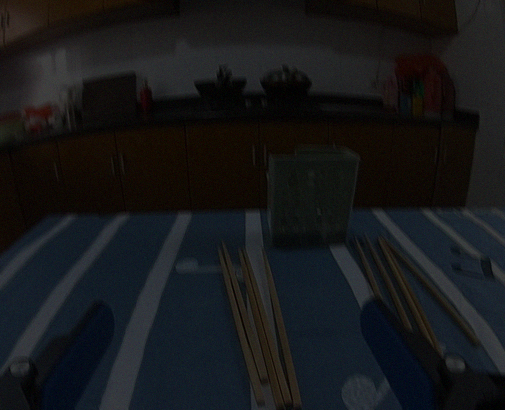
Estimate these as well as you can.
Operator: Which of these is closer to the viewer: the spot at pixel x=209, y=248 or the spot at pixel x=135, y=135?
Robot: spot at pixel x=209, y=248
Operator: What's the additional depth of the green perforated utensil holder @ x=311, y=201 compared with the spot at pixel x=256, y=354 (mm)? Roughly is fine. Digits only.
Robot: 177
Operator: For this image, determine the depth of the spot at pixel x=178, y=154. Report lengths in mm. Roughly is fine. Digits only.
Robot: 1497
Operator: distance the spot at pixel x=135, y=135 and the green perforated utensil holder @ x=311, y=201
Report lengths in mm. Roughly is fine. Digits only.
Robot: 1267
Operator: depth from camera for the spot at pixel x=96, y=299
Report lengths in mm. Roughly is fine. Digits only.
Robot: 321
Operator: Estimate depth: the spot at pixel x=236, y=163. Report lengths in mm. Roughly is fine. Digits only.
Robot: 1548
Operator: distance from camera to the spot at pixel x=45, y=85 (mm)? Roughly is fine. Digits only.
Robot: 1739
